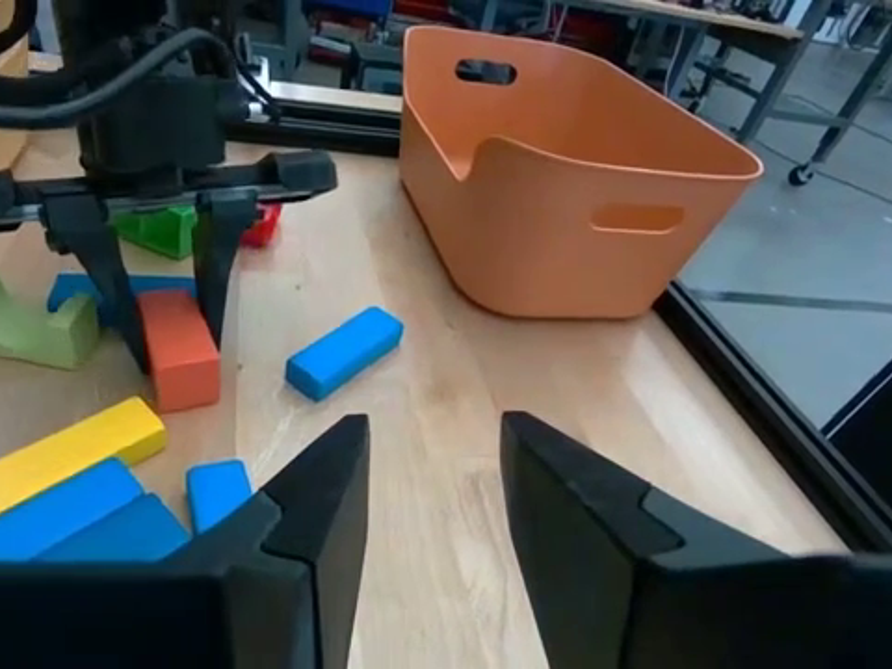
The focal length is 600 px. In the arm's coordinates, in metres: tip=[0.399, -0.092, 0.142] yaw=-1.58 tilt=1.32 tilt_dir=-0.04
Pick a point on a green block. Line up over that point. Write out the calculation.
Green block: at (4, 327)
Where the gripper would land: below the image
Offset right in the image ≈ -0.177 m
Offset up in the image ≈ 0.160 m
Image right, in the arm's axes = (cos(yaw), sin(yaw)) = (cos(-1.58), sin(-1.58)) = (-0.009, -1.000)
Image up, in the arm's axes = (-sin(yaw), cos(yaw)) = (1.000, -0.009)
Move = offset right × image right + offset up × image up = -0.177 × (-0.009, -1.000) + 0.160 × (1.000, -0.009) = (0.162, 0.176) m
Goal = tip + move = (0.399, -0.092) + (0.162, 0.176) = (0.561, 0.084) m
Distance to move = √(0.162² + 0.176²) = 0.239 m
Lined up before the move (within 0.02 m)? 0.239 ≥ 0.02, so no
